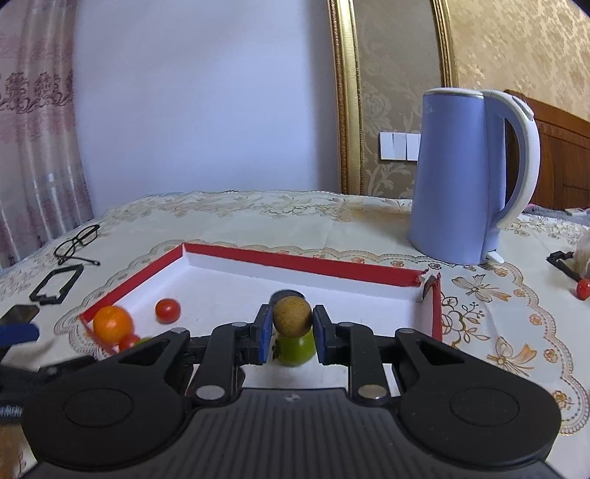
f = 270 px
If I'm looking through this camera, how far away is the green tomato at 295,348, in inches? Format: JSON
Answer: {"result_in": 7.9}
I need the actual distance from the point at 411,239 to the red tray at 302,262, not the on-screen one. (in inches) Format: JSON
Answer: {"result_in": 7.7}
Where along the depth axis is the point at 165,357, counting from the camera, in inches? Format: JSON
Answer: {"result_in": 2.7}
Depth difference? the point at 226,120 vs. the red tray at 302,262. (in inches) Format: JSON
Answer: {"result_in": 24.7}
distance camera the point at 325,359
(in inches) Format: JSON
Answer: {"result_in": 3.7}
